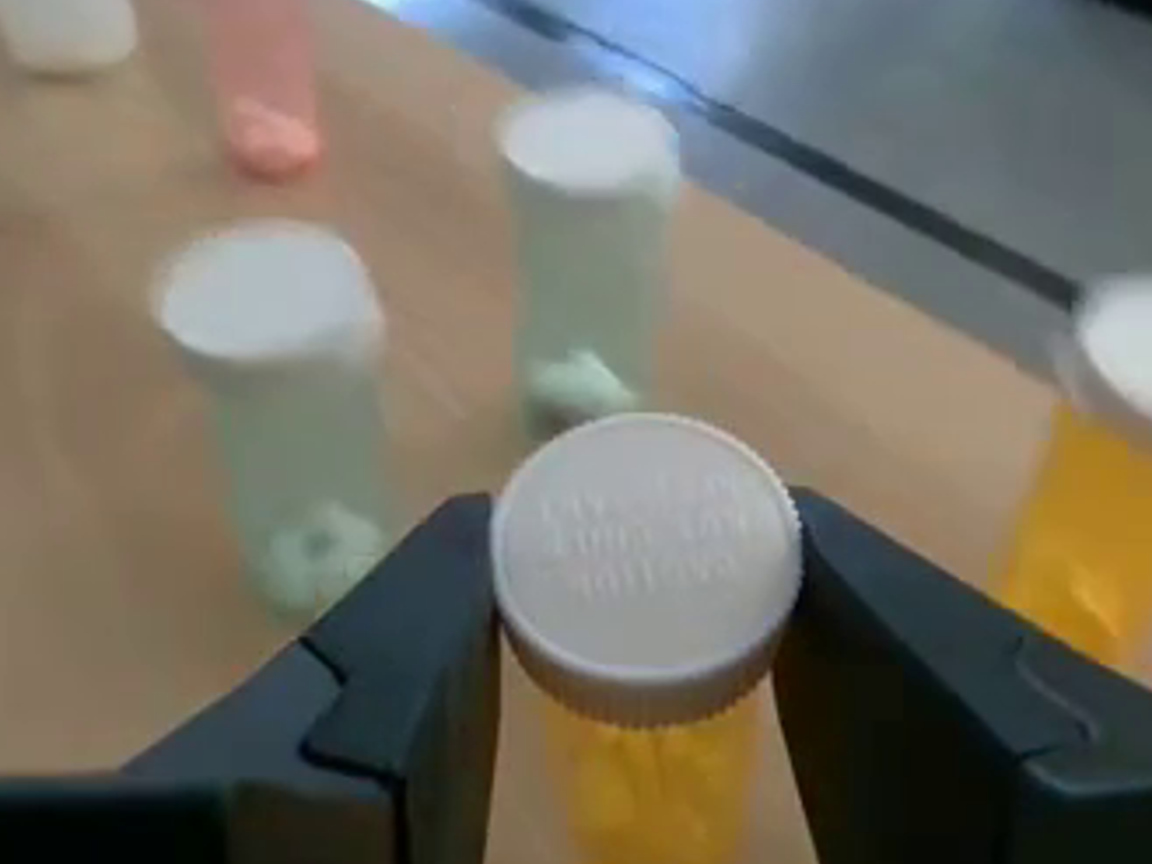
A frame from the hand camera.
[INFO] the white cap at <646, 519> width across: 2.4 cm.
